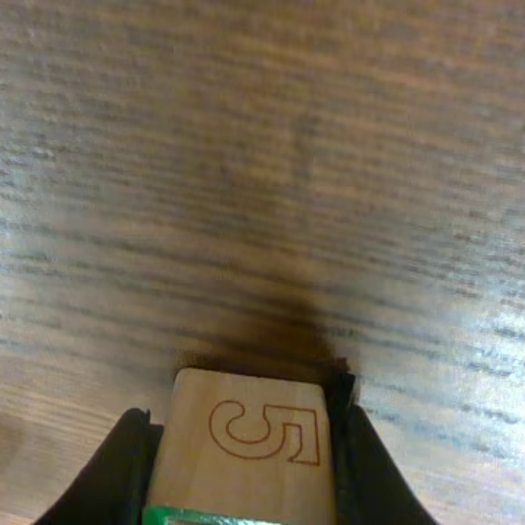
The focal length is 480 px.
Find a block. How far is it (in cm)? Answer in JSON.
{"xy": [244, 468], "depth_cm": 7.6}
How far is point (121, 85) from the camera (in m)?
0.070
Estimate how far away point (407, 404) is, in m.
0.094
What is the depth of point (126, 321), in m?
0.092
